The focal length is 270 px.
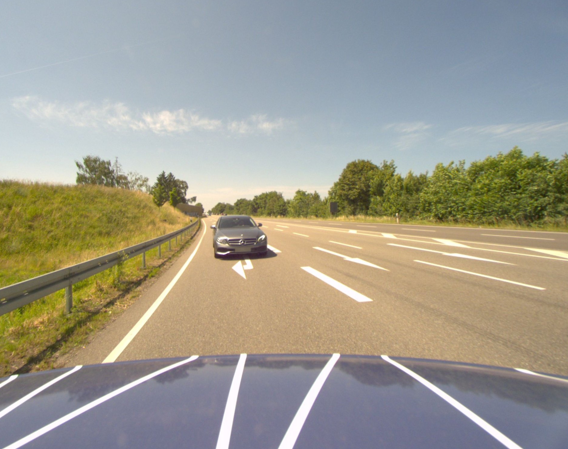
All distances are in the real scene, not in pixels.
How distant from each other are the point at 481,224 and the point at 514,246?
45.6 ft

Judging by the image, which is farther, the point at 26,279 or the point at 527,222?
the point at 527,222

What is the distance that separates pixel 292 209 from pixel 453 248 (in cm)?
5651

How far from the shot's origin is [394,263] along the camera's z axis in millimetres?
8937

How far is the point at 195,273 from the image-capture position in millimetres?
7633

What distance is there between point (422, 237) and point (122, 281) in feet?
50.7

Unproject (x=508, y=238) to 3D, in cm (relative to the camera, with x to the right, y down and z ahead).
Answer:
(1065, 66, 1523)

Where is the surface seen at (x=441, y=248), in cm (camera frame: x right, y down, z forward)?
(600, 94, 1191)

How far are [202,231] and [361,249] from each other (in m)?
16.3

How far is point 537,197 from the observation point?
71.2 feet

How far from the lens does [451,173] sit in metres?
29.0

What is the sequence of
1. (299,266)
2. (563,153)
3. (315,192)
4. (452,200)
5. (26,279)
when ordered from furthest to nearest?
(315,192) → (452,200) → (563,153) → (26,279) → (299,266)

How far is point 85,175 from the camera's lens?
2485 inches

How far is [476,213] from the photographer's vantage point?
24.7m

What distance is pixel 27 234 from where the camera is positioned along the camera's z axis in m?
19.7

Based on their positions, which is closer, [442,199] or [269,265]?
[269,265]

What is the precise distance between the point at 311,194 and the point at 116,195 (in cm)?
4479

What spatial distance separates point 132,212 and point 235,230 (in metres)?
27.4

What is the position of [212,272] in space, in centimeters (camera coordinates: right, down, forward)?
(-211, 138, 770)

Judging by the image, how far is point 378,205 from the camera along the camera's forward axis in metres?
38.6

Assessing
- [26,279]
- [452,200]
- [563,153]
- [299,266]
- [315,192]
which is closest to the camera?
[299,266]

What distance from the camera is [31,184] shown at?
25006 millimetres
